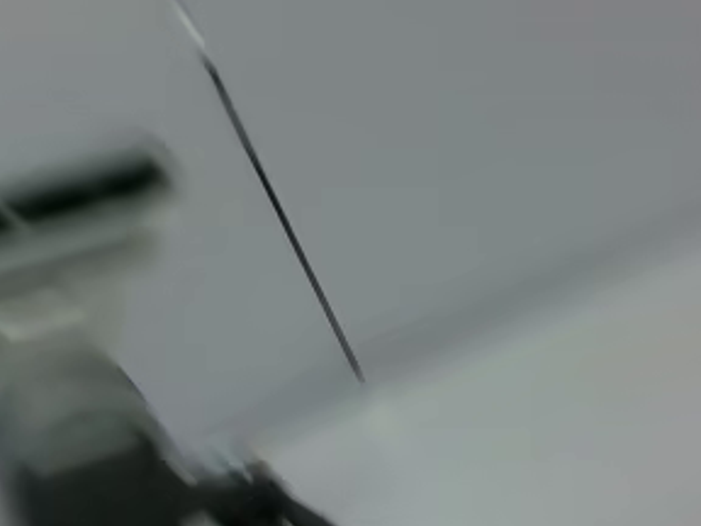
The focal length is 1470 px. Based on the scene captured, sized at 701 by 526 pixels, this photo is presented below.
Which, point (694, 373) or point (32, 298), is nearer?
point (32, 298)

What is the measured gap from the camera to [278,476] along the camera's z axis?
816 mm

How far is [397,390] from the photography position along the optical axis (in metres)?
0.855

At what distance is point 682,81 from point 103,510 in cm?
53.5

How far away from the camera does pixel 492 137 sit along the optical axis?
0.892m

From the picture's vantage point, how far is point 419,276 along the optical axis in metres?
0.912

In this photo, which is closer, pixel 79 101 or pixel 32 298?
pixel 32 298

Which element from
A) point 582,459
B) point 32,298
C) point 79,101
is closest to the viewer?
point 32,298

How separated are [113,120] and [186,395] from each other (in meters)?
0.180

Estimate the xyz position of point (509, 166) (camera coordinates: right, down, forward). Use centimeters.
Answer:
(9.7, -5.8, 89.9)

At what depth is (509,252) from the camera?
914mm

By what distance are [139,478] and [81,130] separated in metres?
0.406

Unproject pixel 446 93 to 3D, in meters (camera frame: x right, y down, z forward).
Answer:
(0.057, -0.101, 0.881)

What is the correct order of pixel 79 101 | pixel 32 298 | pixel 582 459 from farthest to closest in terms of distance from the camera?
pixel 79 101
pixel 582 459
pixel 32 298

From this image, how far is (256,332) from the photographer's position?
90.9 centimetres

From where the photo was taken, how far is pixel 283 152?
2.880ft

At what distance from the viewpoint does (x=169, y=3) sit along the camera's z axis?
840 millimetres

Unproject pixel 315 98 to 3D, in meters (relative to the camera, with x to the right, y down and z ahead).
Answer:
(-0.021, -0.097, 0.871)

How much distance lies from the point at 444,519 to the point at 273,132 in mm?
281

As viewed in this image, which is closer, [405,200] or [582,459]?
[582,459]

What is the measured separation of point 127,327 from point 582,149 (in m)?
0.298

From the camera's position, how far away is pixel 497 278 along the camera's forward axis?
918 mm

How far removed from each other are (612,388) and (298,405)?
233 millimetres
